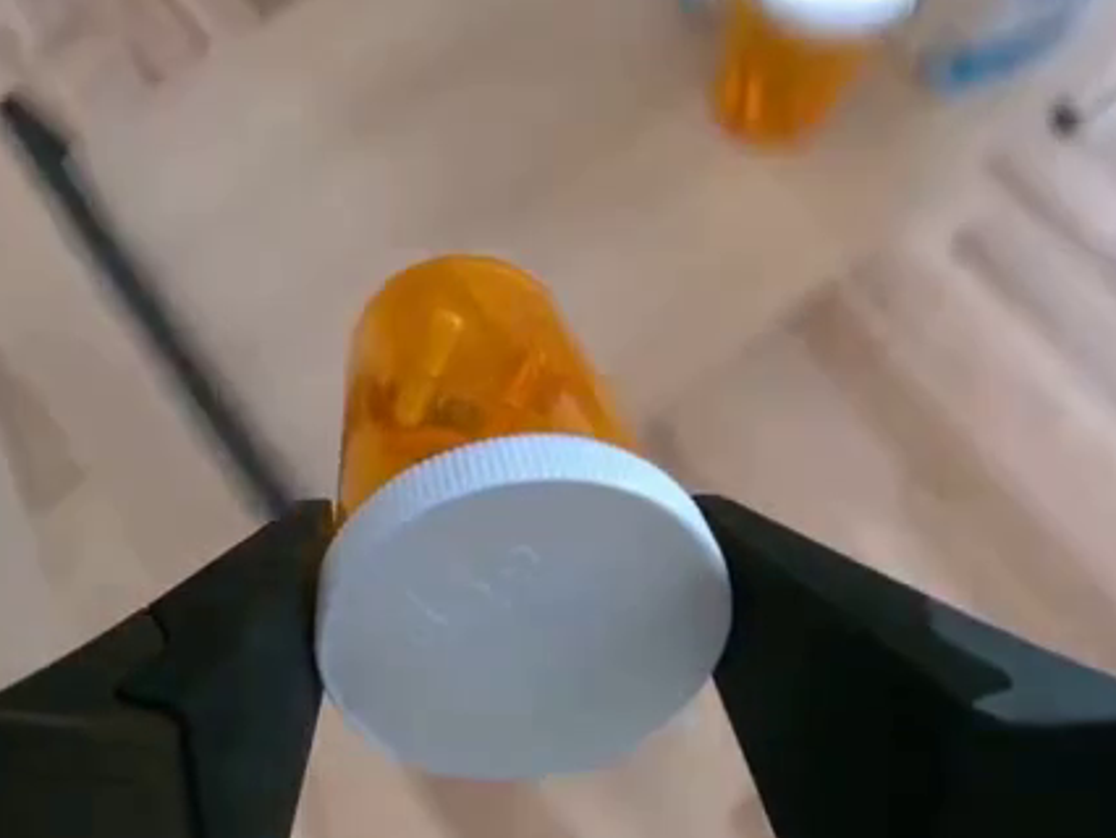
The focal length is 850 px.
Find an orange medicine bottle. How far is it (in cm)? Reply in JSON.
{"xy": [522, 595], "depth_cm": 8.5}
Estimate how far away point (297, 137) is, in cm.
29.7
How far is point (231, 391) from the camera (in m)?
0.274
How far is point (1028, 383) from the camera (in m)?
0.393
